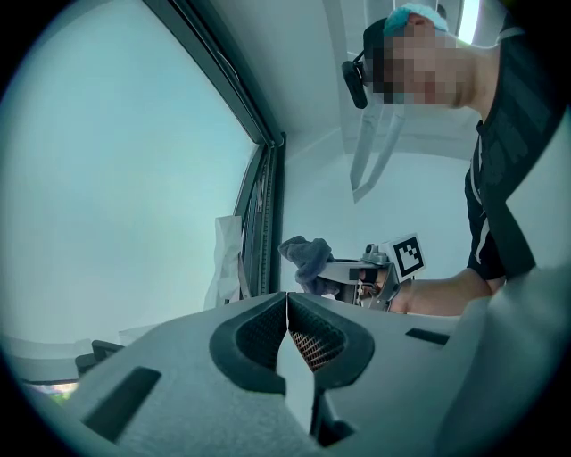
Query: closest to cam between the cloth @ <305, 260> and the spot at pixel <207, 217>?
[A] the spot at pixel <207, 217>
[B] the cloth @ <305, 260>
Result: B
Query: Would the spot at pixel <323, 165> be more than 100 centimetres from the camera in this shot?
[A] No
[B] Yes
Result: A
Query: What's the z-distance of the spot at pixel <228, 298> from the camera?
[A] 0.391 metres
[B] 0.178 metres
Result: A
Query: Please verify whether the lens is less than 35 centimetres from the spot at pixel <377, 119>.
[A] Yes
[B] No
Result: B
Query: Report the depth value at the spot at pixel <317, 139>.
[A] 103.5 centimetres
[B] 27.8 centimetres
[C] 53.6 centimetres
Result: C
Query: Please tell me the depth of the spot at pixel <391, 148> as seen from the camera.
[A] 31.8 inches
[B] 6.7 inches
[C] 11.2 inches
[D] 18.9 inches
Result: A
